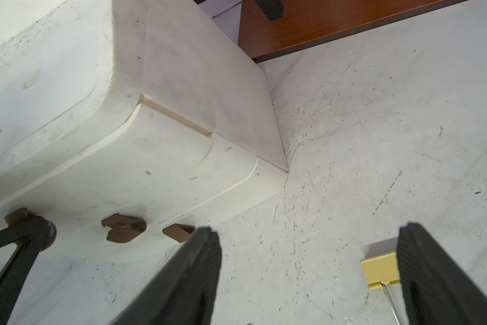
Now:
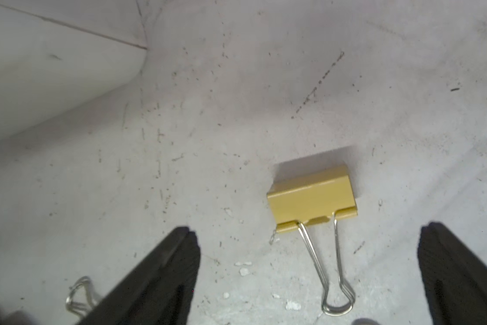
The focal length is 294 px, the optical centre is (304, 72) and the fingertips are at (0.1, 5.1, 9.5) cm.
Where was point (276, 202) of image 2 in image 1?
[366, 268]
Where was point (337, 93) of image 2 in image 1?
[400, 197]
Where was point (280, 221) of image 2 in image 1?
[370, 283]
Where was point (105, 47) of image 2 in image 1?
[273, 171]
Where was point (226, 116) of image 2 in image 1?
[333, 213]
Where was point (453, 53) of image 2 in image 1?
[472, 168]
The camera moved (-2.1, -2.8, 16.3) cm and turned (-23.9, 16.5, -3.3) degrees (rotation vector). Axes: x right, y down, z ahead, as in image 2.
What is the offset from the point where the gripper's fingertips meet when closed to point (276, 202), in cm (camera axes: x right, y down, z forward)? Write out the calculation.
Same point in image 1: (366, 268)
Lens distortion: small, but non-square pixels can throw off triangulation
Depth ≈ 17.9 cm
Right of the camera ≈ -1.7 cm
Down from the camera ≈ 7.4 cm
From the fingertips = (right, down, depth) − fingertips = (-1.7, 7.4, 17.9) − (0.1, 5.1, 9.5) = (-1.8, 2.3, 8.4) cm
Between the fingers? no
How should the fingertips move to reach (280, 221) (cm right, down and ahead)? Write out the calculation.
Same point in image 1: (370, 283)
Lens distortion: small, but non-square pixels can throw off triangulation
Depth ≈ 18.2 cm
Right of the camera ≈ -1.5 cm
Down from the camera ≈ 8.6 cm
From the fingertips = (right, down, depth) − fingertips = (-1.5, 8.6, 18.2) − (0.1, 5.1, 9.5) = (-1.6, 3.5, 8.7) cm
Between the fingers? no
